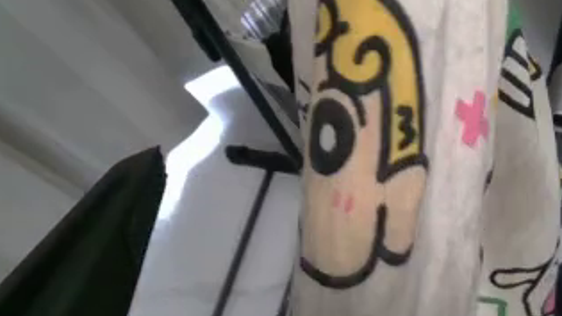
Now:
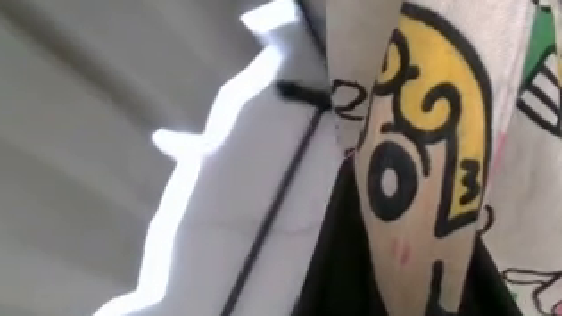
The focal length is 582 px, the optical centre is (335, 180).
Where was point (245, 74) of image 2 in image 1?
[190, 141]
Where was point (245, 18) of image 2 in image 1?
[188, 86]
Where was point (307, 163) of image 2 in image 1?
[261, 223]
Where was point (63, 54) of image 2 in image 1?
[7, 138]
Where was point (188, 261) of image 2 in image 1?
out of view
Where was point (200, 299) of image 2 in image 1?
out of view
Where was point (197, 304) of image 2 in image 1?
out of view
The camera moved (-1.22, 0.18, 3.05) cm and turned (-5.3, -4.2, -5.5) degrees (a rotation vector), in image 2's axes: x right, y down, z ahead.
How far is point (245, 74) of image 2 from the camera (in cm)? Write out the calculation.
Match in image 1: (190, 141)
Lens distortion: small
Without the rotation = (190, 141) rotated by (5.3, 4.2, 5.5) degrees = (240, 76)
Parallax in x = 240 − 245 = -5 px, too small to triangulate
Depth ≈ 142.8 cm
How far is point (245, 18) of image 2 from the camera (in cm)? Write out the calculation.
Match in image 1: (188, 86)
Lens distortion: small
Without the rotation = (188, 86) rotated by (5.3, 4.2, 5.5) degrees = (242, 20)
Parallax in x = 242 − 245 = -3 px, too small to triangulate
Depth ≈ 138.2 cm
